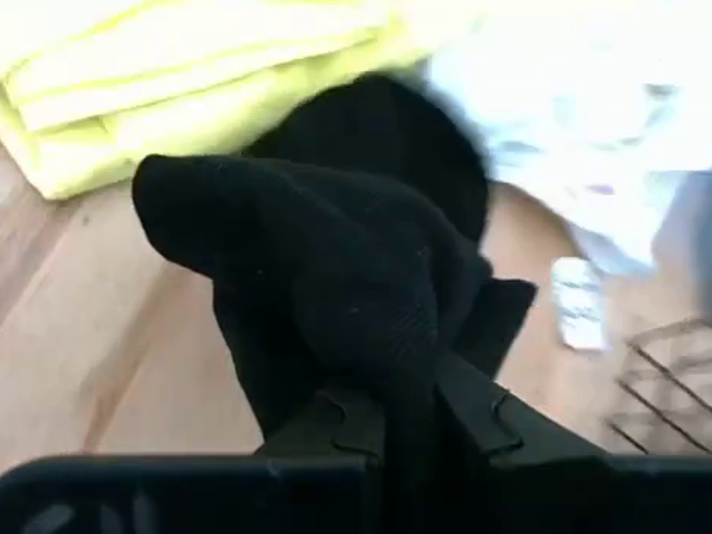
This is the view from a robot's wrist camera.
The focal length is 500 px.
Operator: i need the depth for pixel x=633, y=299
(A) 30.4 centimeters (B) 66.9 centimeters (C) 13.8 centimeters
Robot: (A) 30.4 centimeters
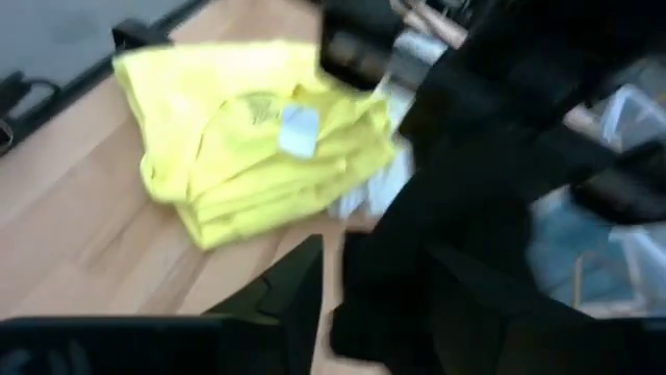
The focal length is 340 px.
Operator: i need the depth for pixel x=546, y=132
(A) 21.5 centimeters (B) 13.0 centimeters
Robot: (B) 13.0 centimeters
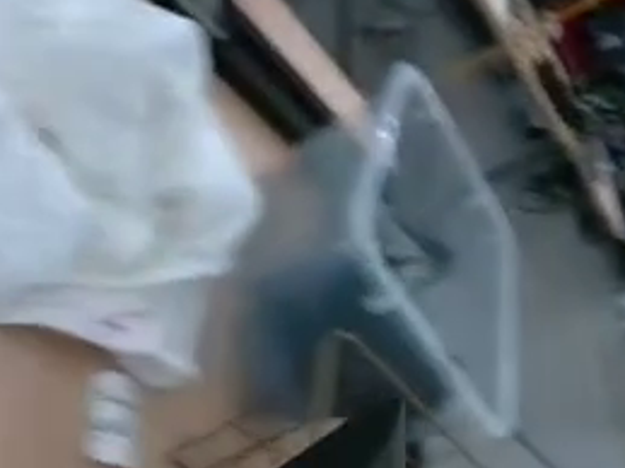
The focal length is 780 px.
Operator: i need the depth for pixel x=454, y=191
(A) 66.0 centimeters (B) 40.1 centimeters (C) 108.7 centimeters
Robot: (A) 66.0 centimeters
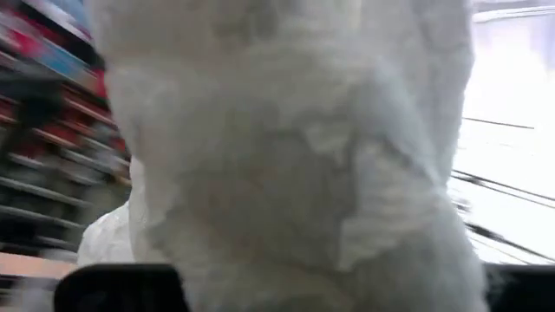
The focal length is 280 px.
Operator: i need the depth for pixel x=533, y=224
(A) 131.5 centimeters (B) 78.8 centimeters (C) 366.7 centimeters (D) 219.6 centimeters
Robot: (D) 219.6 centimeters
